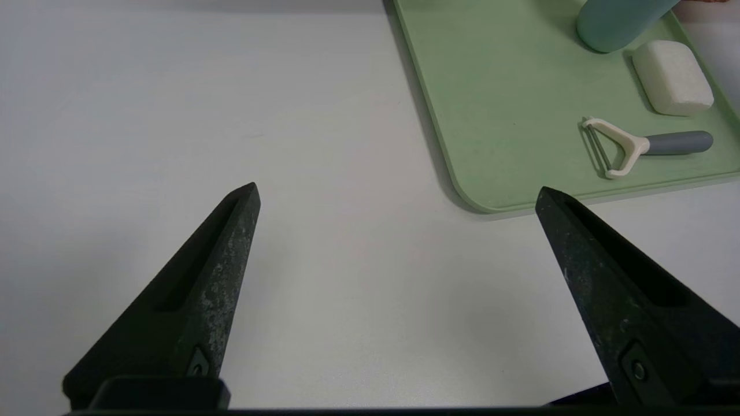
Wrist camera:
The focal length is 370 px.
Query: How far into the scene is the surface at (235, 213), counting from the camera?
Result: 10.2 centimeters
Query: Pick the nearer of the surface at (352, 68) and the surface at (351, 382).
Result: the surface at (351, 382)
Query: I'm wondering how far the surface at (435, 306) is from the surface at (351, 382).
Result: 7.8 centimeters
